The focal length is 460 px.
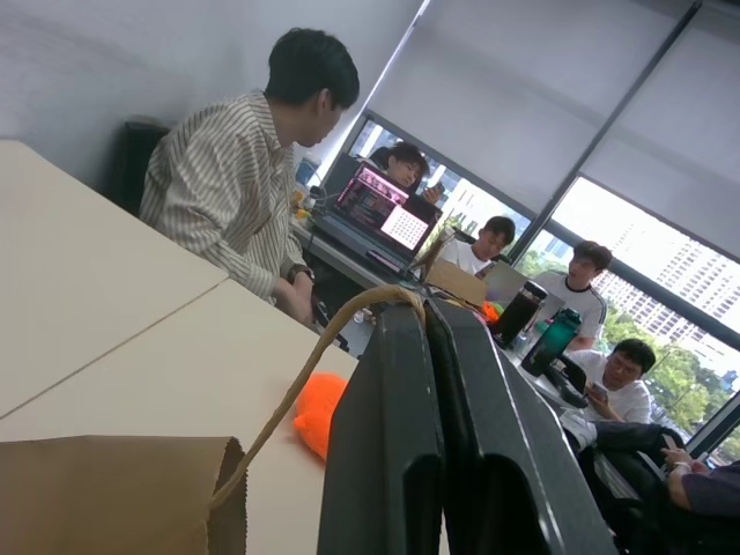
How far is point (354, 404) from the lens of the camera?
0.070 metres

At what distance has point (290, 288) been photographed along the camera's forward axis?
1009mm

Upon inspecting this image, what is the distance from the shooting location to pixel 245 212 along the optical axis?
96.7 cm

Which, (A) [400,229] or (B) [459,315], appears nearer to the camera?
(B) [459,315]

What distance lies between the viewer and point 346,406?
7.3 cm

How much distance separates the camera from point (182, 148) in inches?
32.46

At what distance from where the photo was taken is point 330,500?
6.3cm

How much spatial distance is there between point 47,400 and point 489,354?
372mm

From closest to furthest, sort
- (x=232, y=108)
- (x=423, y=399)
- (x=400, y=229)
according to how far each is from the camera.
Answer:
(x=423, y=399) < (x=232, y=108) < (x=400, y=229)

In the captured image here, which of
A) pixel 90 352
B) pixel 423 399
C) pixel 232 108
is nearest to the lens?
pixel 423 399

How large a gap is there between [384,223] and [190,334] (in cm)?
96.7

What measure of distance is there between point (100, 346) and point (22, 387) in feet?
0.267

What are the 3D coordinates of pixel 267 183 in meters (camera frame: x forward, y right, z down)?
(0.985, -0.220, -0.210)

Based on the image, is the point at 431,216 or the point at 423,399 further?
the point at 431,216

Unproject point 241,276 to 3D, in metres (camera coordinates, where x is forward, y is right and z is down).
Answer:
(0.871, -0.245, -0.006)

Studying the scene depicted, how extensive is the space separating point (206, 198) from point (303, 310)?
319mm

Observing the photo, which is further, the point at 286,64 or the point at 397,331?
the point at 286,64

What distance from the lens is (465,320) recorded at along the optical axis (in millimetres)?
82

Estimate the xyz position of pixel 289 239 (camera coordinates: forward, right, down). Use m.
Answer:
(1.134, -0.198, -0.100)

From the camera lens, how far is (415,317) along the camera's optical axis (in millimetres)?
84

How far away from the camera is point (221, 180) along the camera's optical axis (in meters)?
0.846

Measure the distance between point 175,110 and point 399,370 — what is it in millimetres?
1070

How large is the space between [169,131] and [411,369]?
1.028 m
